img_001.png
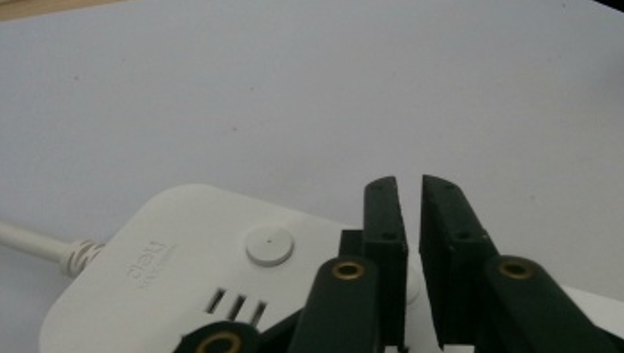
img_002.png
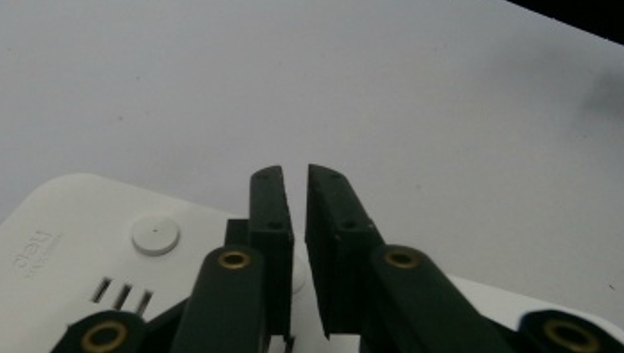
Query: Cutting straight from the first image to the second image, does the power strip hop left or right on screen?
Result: left
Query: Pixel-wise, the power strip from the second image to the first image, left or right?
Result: right
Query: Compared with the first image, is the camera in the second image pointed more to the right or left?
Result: right
